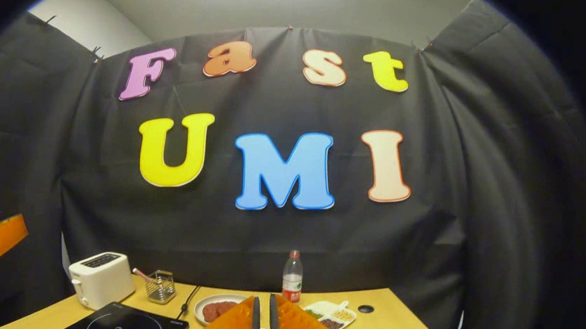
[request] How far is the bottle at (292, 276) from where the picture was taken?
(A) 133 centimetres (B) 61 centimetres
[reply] (B)
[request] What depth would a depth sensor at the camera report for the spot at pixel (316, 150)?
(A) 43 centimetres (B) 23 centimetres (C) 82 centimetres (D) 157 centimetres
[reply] (C)
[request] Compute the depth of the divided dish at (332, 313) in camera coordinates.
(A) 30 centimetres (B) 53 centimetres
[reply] (B)
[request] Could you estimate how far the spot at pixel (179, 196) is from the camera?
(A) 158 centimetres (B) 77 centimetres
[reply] (B)
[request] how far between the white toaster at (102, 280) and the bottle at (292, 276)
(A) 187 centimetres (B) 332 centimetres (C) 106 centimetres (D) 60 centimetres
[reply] (D)
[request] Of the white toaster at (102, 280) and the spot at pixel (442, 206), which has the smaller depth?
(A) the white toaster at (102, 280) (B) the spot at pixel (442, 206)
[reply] (A)
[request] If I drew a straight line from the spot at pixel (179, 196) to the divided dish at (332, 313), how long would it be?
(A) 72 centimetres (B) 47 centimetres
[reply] (A)
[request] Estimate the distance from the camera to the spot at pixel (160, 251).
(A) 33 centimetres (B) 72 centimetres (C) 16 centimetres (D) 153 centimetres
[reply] (B)
